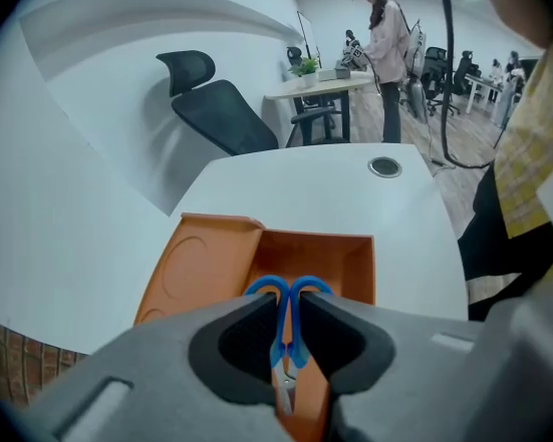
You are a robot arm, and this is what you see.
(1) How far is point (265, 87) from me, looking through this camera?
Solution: Point (265, 87) sits about 107.7 cm away.
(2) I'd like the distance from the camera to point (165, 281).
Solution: 17.6 cm, roughly.
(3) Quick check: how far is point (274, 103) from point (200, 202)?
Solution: Best guess: 138.9 cm.
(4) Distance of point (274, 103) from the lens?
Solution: Maybe 124.1 cm.
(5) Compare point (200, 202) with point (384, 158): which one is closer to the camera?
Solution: Should be point (384, 158).
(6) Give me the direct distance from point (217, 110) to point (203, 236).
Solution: They're about 55.1 cm apart.
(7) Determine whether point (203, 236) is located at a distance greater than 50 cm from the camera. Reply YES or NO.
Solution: NO
